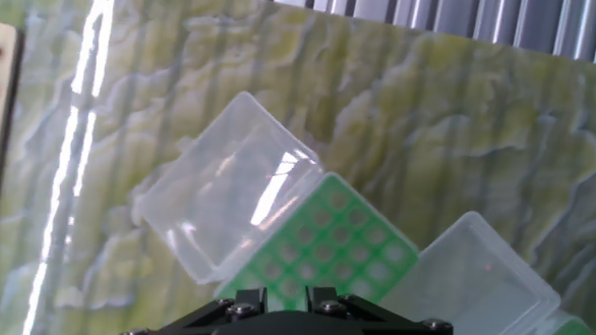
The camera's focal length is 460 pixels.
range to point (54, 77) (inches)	17.9
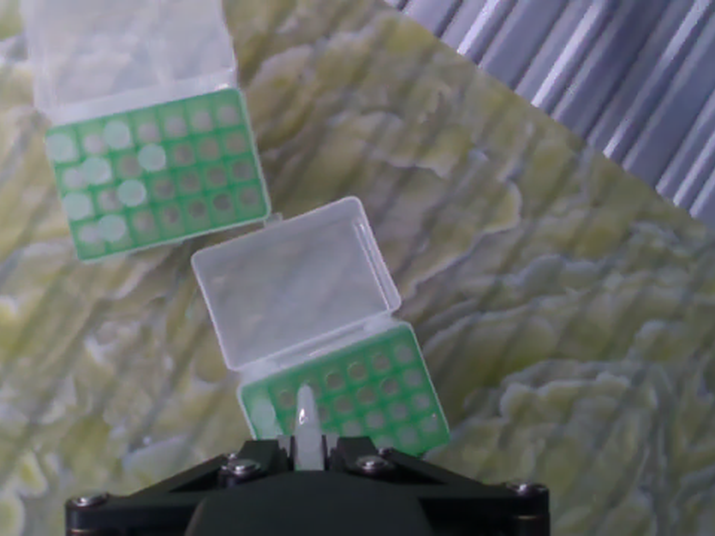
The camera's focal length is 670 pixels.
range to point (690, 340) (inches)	24.9
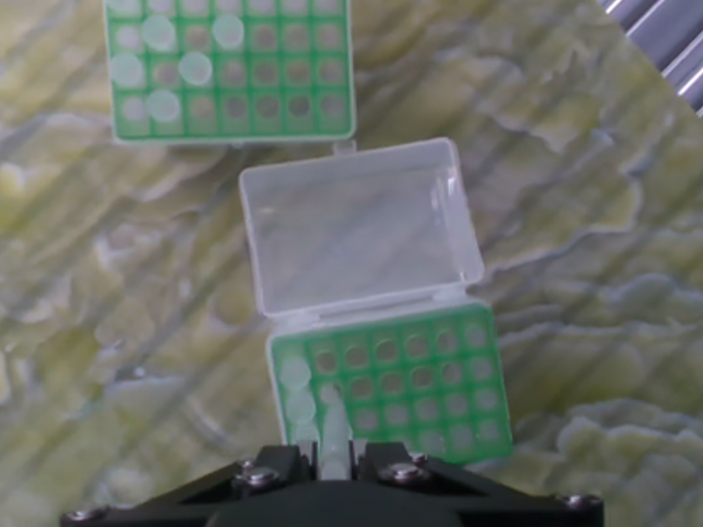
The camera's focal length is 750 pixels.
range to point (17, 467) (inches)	20.9
